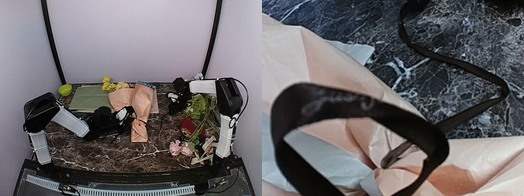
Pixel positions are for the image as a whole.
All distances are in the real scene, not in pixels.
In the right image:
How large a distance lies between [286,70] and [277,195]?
0.315 ft

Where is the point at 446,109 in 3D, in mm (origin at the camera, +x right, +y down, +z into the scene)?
(45, 10, 228)

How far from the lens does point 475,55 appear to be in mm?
259

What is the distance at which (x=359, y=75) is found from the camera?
7.48 inches

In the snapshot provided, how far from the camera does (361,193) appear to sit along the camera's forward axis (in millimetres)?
144

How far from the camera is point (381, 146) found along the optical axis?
0.16 metres

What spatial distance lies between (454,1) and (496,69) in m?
0.13

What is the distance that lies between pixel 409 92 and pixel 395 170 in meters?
0.12

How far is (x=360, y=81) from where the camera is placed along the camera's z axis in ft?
0.61

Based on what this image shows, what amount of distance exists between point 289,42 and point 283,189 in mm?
121

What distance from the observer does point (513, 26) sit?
10.74 inches

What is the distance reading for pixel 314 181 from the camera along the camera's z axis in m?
0.07

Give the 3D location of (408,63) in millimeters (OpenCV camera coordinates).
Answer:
(16, -34, 271)

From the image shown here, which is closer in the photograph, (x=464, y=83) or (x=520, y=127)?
(x=520, y=127)

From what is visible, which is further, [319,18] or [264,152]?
[319,18]

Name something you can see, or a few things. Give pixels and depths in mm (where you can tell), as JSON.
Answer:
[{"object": "peach-pink paper", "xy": [515, 191], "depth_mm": 108}, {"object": "thin dark ribbon", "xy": [355, 112]}]

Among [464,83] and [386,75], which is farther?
[386,75]

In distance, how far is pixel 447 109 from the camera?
22.7 centimetres
